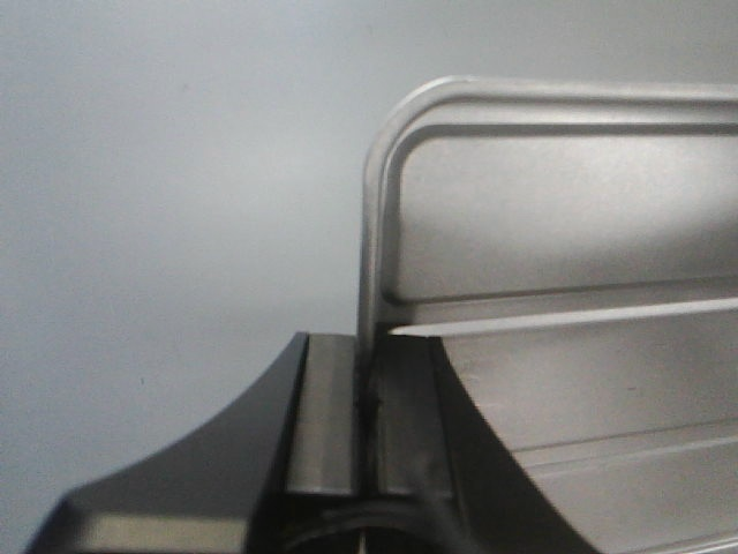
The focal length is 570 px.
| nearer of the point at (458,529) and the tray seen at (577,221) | the point at (458,529) |
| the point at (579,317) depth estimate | 0.152 m |
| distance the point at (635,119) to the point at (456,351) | 0.075 m |
